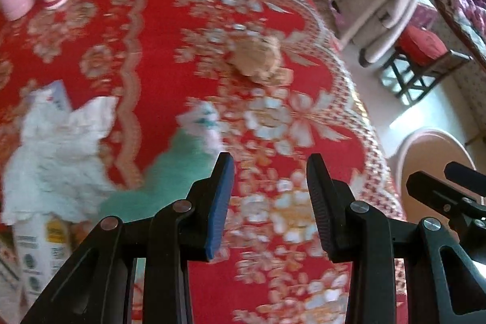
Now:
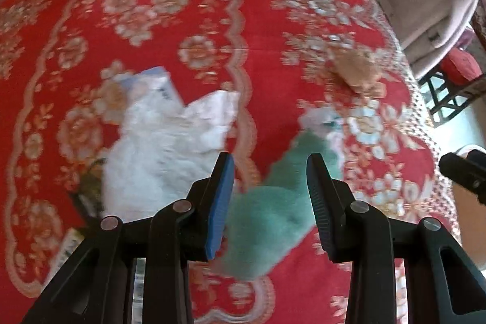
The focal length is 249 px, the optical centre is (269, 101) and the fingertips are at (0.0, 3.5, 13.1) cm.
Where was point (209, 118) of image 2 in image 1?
[88, 125]
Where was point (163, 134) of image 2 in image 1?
[48, 142]
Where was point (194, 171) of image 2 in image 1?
[76, 176]
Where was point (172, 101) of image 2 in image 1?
[63, 111]
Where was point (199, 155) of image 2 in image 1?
[79, 161]
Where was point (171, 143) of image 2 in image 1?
[54, 150]
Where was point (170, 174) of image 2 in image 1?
[54, 179]
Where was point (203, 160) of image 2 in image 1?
[84, 166]
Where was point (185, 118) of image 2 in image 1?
[68, 126]
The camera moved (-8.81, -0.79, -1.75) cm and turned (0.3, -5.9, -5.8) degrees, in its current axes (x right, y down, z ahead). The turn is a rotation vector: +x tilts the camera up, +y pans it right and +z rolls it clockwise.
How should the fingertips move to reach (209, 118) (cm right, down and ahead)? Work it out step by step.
In image 1: (88, 125)
Lens distortion: too large to triangulate
Estimated depth: about 20.0 cm
Right of the camera: about -5.0 cm
Down from the camera: about 1.4 cm
From the fingertips = (right, down, depth) - fingertips = (-5.0, 1.4, 20.0) - (0.0, 3.5, 13.1) = (-5.0, -2.1, 6.9) cm
Between the fingers? no
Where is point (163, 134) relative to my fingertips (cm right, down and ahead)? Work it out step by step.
In image 1: (48, 142)
Lens distortion: too large to triangulate
Estimated depth: about 18.0 cm
Right of the camera: about -8.2 cm
Down from the camera: about 2.5 cm
From the fingertips = (right, down, depth) - fingertips = (-8.2, 2.5, 18.0) - (0.0, 3.5, 13.1) = (-8.2, -1.0, 4.9) cm
Between the fingers? no
